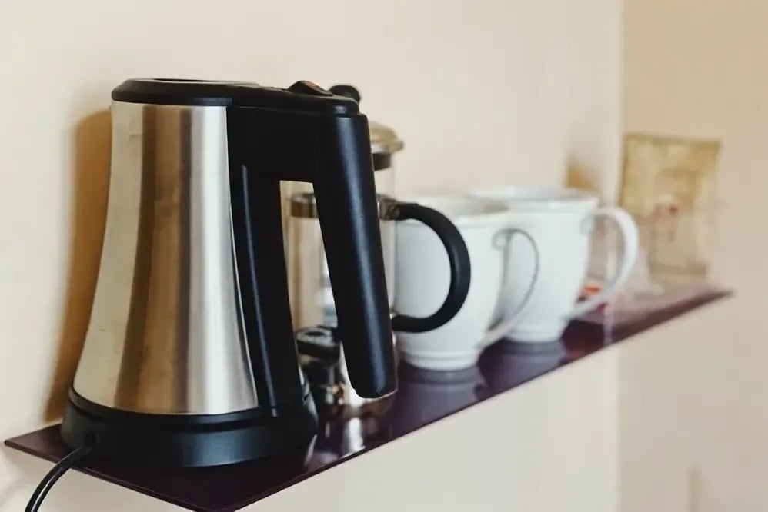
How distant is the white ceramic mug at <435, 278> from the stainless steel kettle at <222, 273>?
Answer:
roughly 21.0 cm
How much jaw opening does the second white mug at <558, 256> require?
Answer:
roughly 8.7 cm
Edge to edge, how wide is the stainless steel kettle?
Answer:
roughly 15.5 cm
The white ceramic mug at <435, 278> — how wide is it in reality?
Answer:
roughly 9.0 cm
